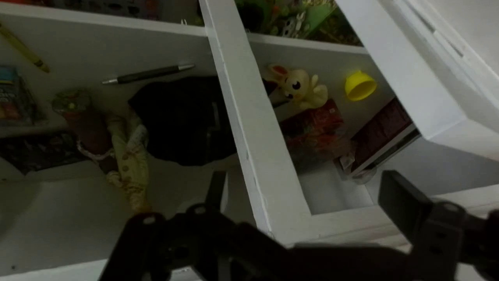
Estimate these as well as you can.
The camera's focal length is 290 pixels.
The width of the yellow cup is five centimetres.
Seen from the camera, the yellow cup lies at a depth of fifty-five centimetres.
